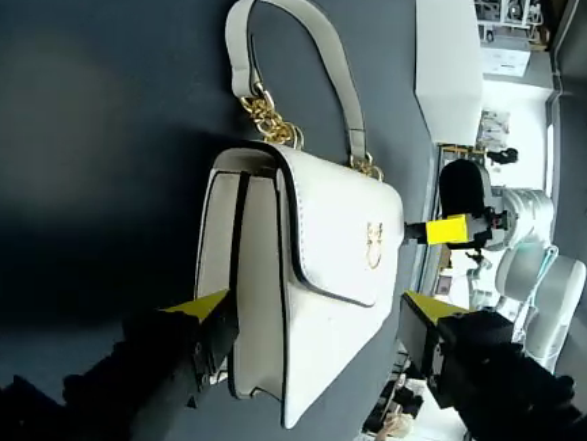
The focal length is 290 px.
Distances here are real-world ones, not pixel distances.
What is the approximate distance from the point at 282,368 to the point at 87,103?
0.139 m

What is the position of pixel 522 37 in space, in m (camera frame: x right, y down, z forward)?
(3.442, -2.718, 2.611)

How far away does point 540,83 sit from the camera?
3465 millimetres

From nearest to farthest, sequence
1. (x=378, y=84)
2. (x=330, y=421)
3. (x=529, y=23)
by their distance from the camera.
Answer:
(x=378, y=84) < (x=330, y=421) < (x=529, y=23)

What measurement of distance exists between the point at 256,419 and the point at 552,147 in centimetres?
652.6

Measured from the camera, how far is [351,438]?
592mm

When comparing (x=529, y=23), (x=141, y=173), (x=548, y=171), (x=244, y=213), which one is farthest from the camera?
(x=548, y=171)

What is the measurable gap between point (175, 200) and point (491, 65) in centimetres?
566.2

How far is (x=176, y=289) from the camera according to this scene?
13.1 cm

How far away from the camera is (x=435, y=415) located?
3.916 m

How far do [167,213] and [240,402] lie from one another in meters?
0.156

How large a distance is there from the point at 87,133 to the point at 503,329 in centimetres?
15.1

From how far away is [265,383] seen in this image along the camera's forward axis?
0.424 feet

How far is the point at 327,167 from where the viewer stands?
5.93 inches

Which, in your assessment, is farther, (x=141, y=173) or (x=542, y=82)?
(x=542, y=82)

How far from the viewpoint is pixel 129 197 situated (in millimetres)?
104

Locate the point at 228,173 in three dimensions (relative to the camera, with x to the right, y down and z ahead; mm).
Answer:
(-31, -22, 133)

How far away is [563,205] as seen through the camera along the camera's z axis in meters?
3.504

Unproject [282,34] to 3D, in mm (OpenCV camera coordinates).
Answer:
(-9, -122, 161)

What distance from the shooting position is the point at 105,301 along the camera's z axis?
3.87 inches

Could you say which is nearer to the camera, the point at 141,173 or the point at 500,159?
the point at 141,173

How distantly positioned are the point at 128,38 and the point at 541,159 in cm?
646.4

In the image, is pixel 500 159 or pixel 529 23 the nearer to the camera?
pixel 529 23
